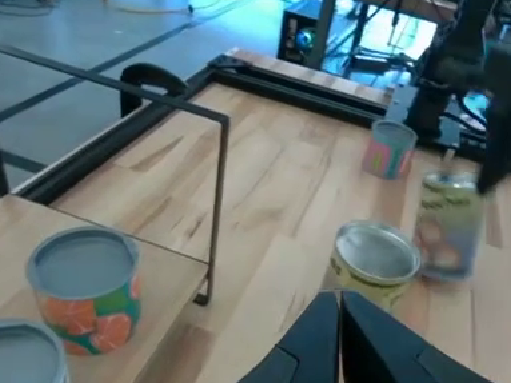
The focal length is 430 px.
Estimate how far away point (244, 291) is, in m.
0.407
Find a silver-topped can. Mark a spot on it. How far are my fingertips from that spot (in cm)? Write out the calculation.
Where the fingertips would meet: pixel (337, 311), depth ~ 11.0 cm
Silver-topped can: pixel (375, 262), depth ~ 33.2 cm
Ahead = object depth - fingertip depth = 33.2 - 11.0 = 22.2 cm
Right of the fingertips ~ 5.0 cm
Down from the fingertips ~ 0.1 cm
Distance = sqrt(ahead**2 + right**2 + down**2) = sqrt(22.2**2 + 5.0**2 + 0.1**2) = 22.8 cm
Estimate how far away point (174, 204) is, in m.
0.481
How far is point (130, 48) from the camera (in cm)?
297.5
